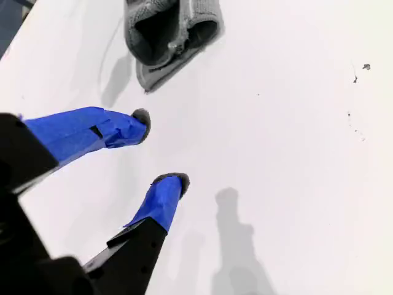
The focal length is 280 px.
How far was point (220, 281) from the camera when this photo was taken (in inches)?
7.59

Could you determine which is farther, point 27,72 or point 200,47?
point 27,72

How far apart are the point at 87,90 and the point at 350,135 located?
0.35 meters

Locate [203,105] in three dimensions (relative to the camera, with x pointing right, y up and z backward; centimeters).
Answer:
(0.4, 3.6, -23.7)

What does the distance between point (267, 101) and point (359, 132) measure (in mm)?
64

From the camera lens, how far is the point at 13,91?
26.29 inches

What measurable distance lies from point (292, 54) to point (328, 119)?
0.05 m

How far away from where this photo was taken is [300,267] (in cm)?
16.2

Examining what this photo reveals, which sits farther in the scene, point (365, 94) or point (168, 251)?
point (168, 251)

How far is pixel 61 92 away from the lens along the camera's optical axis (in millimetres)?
460

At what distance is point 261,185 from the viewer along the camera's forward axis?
18.7 centimetres

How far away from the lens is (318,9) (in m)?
0.18

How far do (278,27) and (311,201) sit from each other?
0.408 feet

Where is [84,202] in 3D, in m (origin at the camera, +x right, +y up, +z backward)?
(-0.138, -0.066, -0.335)

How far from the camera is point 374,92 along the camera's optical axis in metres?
0.15

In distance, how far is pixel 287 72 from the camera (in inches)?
7.54

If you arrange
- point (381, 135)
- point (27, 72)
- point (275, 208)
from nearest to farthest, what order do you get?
point (381, 135) < point (275, 208) < point (27, 72)
